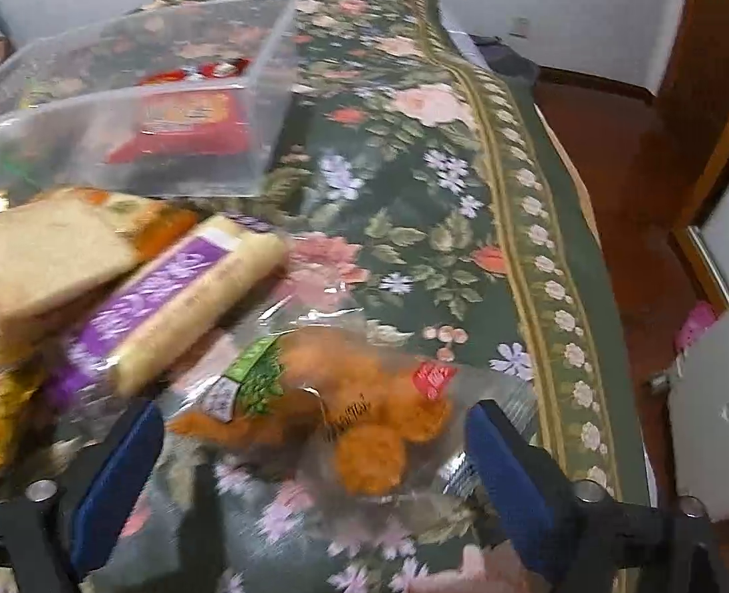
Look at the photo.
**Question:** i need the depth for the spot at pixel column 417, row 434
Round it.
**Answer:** 0.13 m

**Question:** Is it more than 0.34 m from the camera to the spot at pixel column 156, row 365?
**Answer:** no

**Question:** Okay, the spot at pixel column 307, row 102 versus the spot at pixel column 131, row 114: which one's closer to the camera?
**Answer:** the spot at pixel column 131, row 114

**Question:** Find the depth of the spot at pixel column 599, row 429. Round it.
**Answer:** 0.14 m

